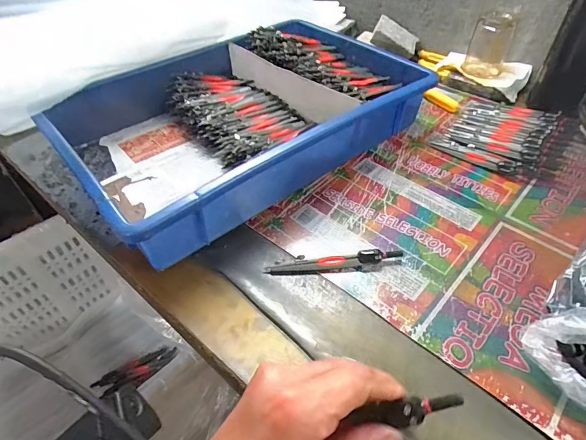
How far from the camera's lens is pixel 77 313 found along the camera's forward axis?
673 mm

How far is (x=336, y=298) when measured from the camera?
0.335 metres

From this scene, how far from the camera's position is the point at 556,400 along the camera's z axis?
27.2 centimetres

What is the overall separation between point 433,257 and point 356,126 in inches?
6.97

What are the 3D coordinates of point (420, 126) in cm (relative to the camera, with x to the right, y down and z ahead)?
(18.0, -13.3, 52.5)

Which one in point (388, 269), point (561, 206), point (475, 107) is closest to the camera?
point (388, 269)

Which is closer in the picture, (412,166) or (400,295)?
(400,295)

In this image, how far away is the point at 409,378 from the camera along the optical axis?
28.4 centimetres

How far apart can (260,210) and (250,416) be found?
25.0 centimetres

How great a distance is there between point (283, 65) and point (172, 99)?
0.515 feet

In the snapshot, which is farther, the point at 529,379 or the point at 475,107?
the point at 475,107

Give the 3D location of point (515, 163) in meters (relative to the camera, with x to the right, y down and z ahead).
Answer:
(0.267, -0.068, 0.444)

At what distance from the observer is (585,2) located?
449mm

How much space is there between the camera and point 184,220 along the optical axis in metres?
0.319

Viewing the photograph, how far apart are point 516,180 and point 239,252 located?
0.336 m

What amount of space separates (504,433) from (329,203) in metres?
0.253

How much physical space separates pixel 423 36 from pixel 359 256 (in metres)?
0.498

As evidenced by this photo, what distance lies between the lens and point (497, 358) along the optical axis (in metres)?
0.293

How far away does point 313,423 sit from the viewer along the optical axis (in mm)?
167

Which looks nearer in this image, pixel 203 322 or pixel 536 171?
pixel 203 322

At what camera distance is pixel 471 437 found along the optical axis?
0.847 feet

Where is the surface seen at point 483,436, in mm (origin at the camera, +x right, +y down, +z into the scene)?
(132, 151, 258)

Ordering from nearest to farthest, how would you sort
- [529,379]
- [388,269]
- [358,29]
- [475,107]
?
1. [529,379]
2. [388,269]
3. [475,107]
4. [358,29]
